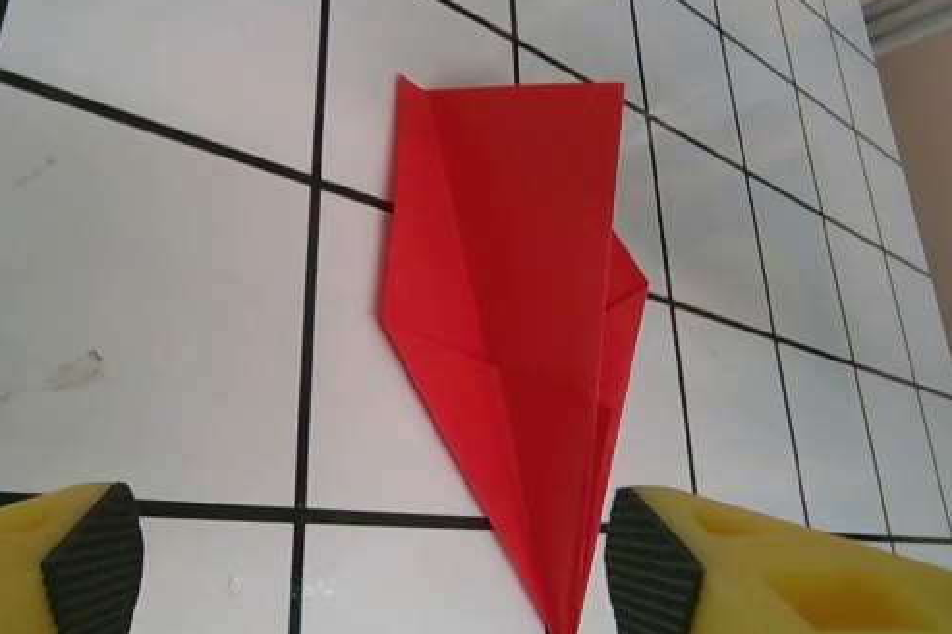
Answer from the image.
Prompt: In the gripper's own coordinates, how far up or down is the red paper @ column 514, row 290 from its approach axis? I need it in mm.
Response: Down by 60 mm.

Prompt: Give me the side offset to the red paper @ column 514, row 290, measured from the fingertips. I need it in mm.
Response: Right by 50 mm.

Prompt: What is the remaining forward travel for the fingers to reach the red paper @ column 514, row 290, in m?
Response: 0.160 m.

